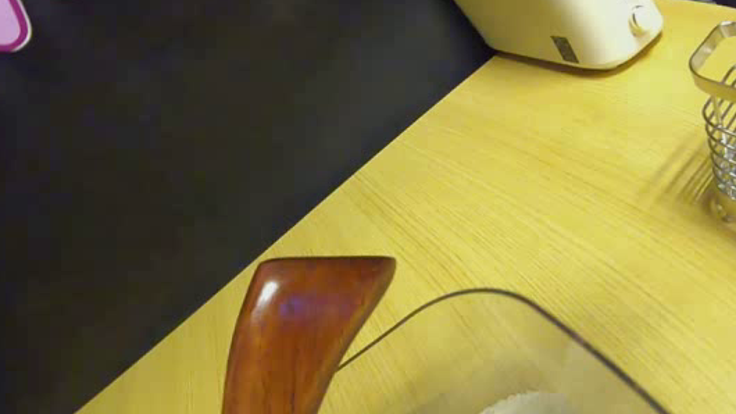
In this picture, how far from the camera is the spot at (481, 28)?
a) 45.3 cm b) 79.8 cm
a) 45.3 cm
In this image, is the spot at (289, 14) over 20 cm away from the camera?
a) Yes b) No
a) Yes
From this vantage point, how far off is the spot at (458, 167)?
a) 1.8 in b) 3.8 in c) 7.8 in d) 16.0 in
d) 16.0 in
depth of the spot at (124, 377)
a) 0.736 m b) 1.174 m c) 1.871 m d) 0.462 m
d) 0.462 m
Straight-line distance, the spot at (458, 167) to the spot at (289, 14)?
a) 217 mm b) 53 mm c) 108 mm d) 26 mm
a) 217 mm
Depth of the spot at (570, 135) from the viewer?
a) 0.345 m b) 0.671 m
a) 0.345 m
